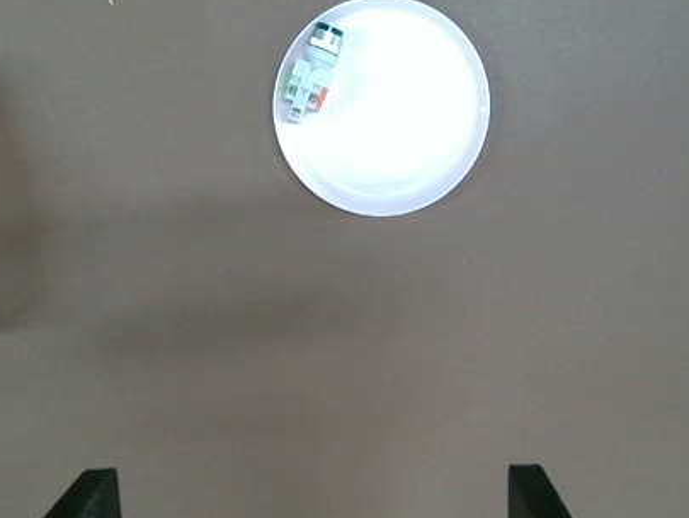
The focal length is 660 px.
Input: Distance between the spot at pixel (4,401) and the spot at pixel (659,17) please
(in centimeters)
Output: 70.5 centimeters.
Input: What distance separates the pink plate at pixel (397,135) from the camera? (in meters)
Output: 0.578 meters.
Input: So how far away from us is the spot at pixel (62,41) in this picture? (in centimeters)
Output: 57.7 centimeters.
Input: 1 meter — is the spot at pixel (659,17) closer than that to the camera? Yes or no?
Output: Yes.
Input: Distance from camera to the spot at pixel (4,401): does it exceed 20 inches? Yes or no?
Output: Yes.
